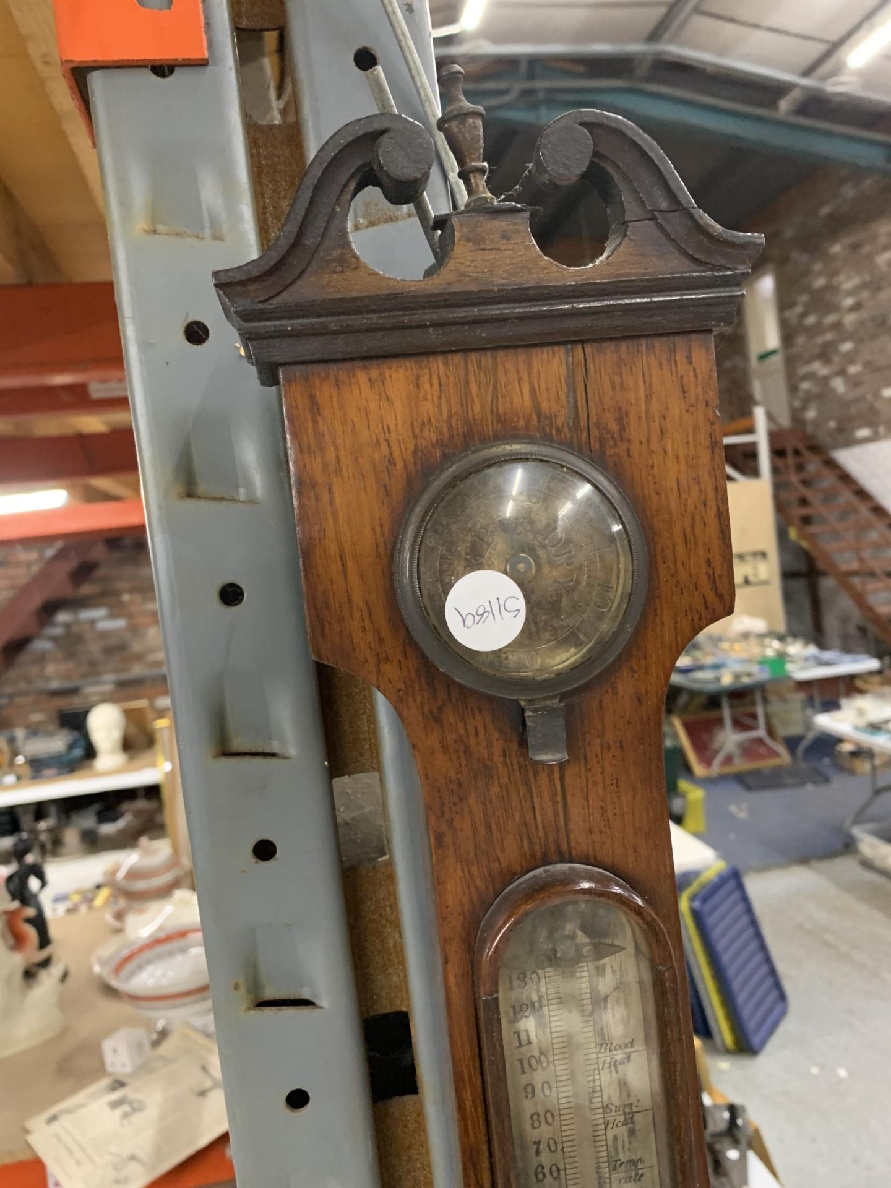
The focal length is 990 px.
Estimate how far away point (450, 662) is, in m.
0.913
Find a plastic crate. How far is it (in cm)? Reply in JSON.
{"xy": [739, 959], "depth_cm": 284.0}
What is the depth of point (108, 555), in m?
4.815
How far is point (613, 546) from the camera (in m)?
0.921
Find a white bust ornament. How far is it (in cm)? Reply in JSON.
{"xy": [107, 736], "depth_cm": 389.3}
